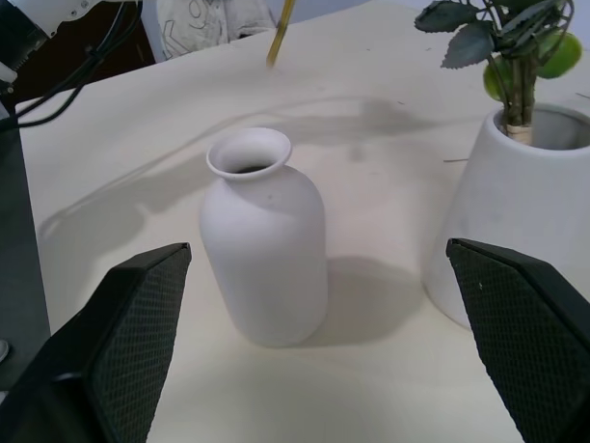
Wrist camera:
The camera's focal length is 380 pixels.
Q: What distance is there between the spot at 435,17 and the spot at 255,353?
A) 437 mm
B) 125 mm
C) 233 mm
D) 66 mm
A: C) 233 mm
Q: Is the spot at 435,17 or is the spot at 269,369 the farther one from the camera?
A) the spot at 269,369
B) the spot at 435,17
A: A) the spot at 269,369
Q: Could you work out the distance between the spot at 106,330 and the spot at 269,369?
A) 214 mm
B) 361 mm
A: A) 214 mm
